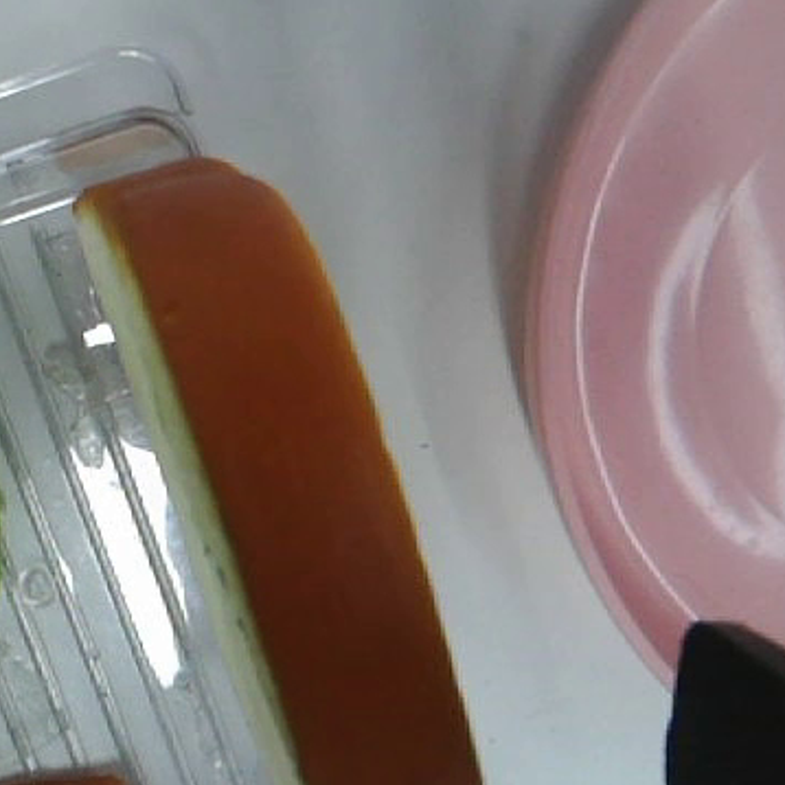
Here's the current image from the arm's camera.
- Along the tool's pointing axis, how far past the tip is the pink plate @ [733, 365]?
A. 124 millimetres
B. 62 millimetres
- A. 124 millimetres
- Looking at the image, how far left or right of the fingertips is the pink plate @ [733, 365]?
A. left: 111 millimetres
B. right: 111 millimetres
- B. right: 111 millimetres
